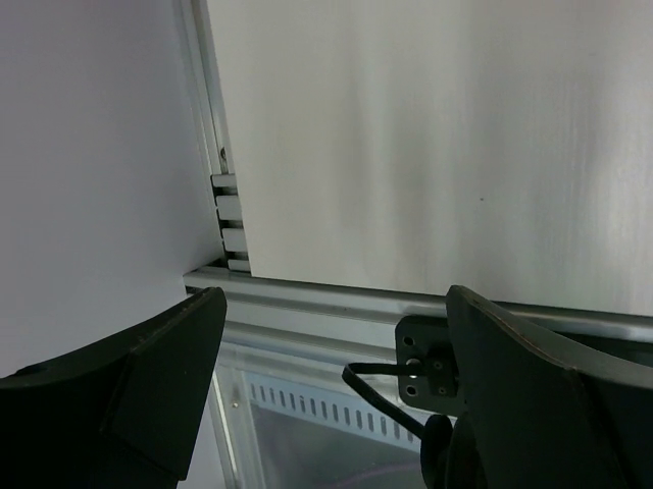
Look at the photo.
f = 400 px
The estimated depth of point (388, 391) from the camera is twelve inches.
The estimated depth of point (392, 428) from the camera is twelve inches.
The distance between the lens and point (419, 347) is eleven inches.
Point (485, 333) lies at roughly four inches from the camera.
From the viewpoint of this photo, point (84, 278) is twelve inches away.
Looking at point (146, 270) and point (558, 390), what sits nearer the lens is point (558, 390).
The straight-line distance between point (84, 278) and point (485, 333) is twelve inches.
